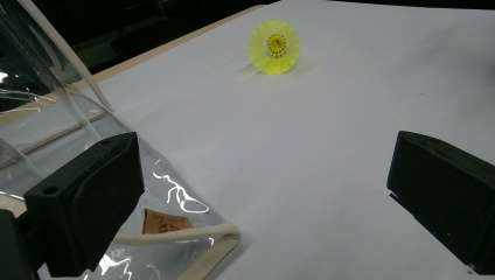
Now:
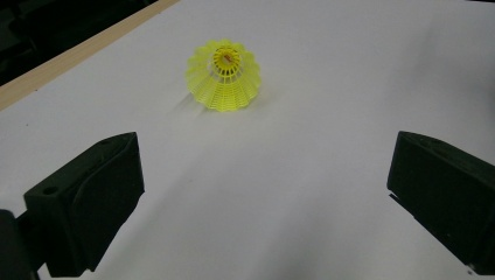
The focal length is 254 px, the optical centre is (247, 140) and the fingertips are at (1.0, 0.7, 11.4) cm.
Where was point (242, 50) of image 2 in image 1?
[288, 29]
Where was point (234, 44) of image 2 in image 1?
[283, 26]
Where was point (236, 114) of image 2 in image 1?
[280, 77]
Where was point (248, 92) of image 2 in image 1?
[289, 61]
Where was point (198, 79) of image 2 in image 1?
[256, 51]
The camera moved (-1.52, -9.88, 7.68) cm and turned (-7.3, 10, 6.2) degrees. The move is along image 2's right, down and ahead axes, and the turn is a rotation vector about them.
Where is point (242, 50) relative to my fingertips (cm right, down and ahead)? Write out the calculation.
Same point in image 1: (288, 29)
Lens distortion: small
Without the rotation = (288, 29) rotated by (7.3, -10, -6.2) degrees = (230, -12)
Shift in y = -12 - 50 = -62 px
Pixels from centre = -12 - 140 = -152 px
Depth = (focal length * move down - pixels from centre * move ahead) / shift = (254 * (-9.88) - (-152) * 7.68) / (-62) = (-2509.52 - (-1167.36)) / (-62) = -1342.16 / (-62) = 21.6 cm
Right of the camera = (x - centre x) * depth / focal length = (242 - 247) * 21.6 / 254 = -0.4 cm
Down from the camera = (y - centre y) * depth / focal length = (50 - 140) * 21.6 / 254 = -7.7 cm
From the fingertips = (right, down, depth) - fingertips = (-0.4, -7.7, 21.6) - (1.0, 0.7, 11.4) = (-1.4, -8.4, 10.2) cm
If I closed now, would that point be between the fingertips? no
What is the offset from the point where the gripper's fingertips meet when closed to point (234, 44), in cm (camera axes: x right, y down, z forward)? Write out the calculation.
Same point in image 1: (283, 26)
Lens distortion: small
Without the rotation = (283, 26) rotated by (7.3, -10, -6.2) degrees = (224, -16)
Shift in y = -16 - 44 = -60 px
Pixels from centre = -16 - 140 = -156 px
Depth = (focal length * move down - pixels from centre * move ahead) / shift = (254 * (-9.88) - (-156) * 7.68) / (-60) = (-2509.52 - (-1198.08)) / (-60) = -1311.44 / (-60) = 21.9 cm
Right of the camera = (x - centre x) * depth / focal length = (234 - 247) * 21.9 / 254 = -1.1 cm
Down from the camera = (y - centre y) * depth / focal length = (44 - 140) * 21.9 / 254 = -8.3 cm
From the fingertips = (right, down, depth) - fingertips = (-1.1, -8.3, 21.9) - (1.0, 0.7, 11.4) = (-2.1, -9.0, 10.5) cm
If I closed now, would that point be between the fingertips? no
